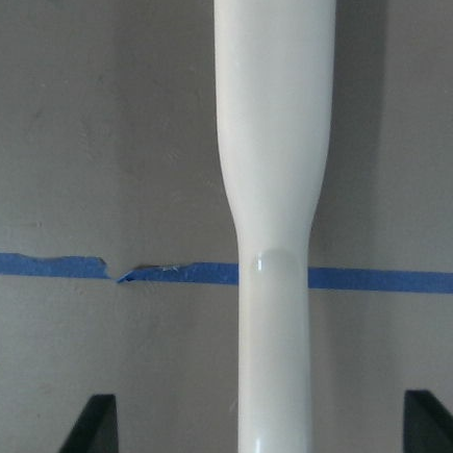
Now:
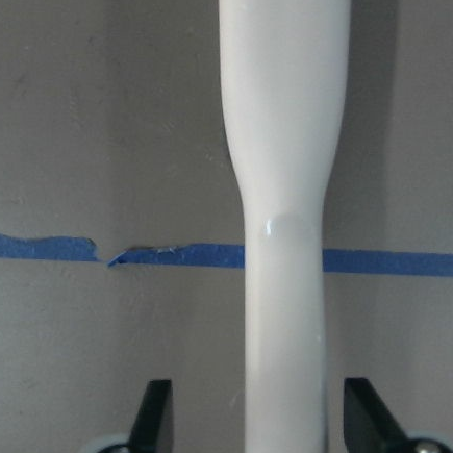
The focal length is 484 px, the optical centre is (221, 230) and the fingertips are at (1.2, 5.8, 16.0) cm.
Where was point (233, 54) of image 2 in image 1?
[229, 101]
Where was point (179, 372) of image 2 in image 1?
[182, 380]
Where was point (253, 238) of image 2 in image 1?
[245, 269]
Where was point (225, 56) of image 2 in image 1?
[221, 102]
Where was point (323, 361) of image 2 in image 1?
[308, 380]
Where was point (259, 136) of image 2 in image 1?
[252, 175]
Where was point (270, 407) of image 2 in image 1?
[263, 420]
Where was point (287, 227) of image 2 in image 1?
[276, 260]
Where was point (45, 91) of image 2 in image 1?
[59, 124]
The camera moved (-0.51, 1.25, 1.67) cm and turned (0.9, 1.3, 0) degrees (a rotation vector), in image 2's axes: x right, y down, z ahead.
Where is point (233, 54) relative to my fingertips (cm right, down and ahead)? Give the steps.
In image 1: (229, 101)
Lens distortion: small
With the camera's turn undone = (229, 101) rotated by (-0.9, -1.3, 0) degrees = (218, 109)
Shift in y = 109 - 54 = 55 px
Pixels from centre = 109 - 230 = -121 px
Depth = (focal length * move down - pixels from centre * move ahead) / shift = (484 * 1.25 - (-121) * 1.67) / 55 = (605 - (-202.07)) / 55 = 807.07 / 55 = 14.7 cm
Right of the camera = (x - centre x) * depth / focal length = (233 - 221) * 14.7 / 484 = 0.4 cm
Down from the camera = (y - centre y) * depth / focal length = (54 - 230) * 14.7 / 484 = -5.3 cm
From the fingertips = (right, down, depth) - fingertips = (0.4, -5.3, 14.7) - (1.2, 5.8, 16.0) = (-0.8, -11.1, -1.3) cm
Between the fingers? no
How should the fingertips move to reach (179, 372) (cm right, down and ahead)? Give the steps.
In image 1: (182, 380)
Lens distortion: small
With the camera's turn undone = (182, 380) rotated by (-0.9, -1.3, 0) degrees = (171, 389)
Shift in y = 389 - 372 = 17 px
Pixels from centre = 389 - 230 = 159 px
Depth = (focal length * move down - pixels from centre * move ahead) / shift = (484 * 1.25 - 159 * 1.67) / 17 = (605 - 265.53) / 17 = 339.47 / 17 = 20.0 cm
Right of the camera = (x - centre x) * depth / focal length = (179 - 221) * 20.0 / 484 = -1.7 cm
Down from the camera = (y - centre y) * depth / focal length = (372 - 230) * 20.0 / 484 = 5.9 cm
From the fingertips = (right, down, depth) - fingertips = (-1.7, 5.9, 20.0) - (1.2, 5.8, 16.0) = (-2.9, 0.1, 4.0) cm
Between the fingers? no
